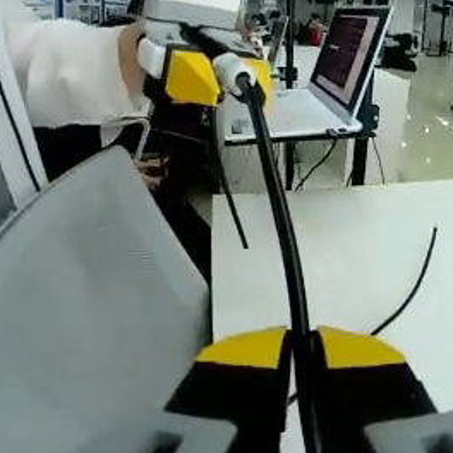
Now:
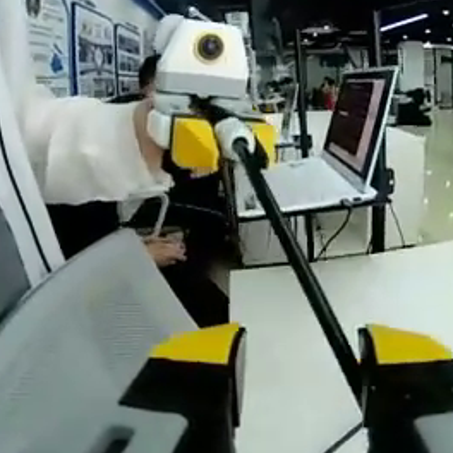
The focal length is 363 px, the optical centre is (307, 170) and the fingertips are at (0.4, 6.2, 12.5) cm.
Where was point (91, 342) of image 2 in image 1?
[79, 264]
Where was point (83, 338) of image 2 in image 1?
[71, 260]
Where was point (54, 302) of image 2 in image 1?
[42, 224]
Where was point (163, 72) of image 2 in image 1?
[156, 0]
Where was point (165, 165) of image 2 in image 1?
[147, 91]
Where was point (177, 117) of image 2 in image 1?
[174, 49]
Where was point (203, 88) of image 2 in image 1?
[194, 17]
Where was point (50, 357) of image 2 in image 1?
[39, 278]
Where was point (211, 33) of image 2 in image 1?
out of view
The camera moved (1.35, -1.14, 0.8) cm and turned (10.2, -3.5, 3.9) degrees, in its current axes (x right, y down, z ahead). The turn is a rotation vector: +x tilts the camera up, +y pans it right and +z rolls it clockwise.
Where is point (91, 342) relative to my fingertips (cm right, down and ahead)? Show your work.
In image 1: (79, 264)
Lens distortion: too large to triangulate
Depth by eye ≈ 26.3 cm
Right of the camera ≈ -19.8 cm
Down from the camera ≈ 15.8 cm
Offset = (right, down, depth) - fingertips = (-19.8, 15.8, 26.3) - (0.4, 6.2, 12.5) = (-20.2, 9.6, 13.8) cm
Would closing now pinch that exact spot? no
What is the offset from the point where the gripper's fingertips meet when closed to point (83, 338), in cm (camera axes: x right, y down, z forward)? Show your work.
In image 1: (71, 260)
Lens distortion: too large to triangulate
Depth by eye ≈ 25.5 cm
Right of the camera ≈ -20.1 cm
Down from the camera ≈ 15.2 cm
Offset = (right, down, depth) - fingertips = (-20.1, 15.2, 25.5) - (0.4, 6.2, 12.5) = (-20.5, 9.0, 13.0) cm
Would closing now pinch that exact spot? no
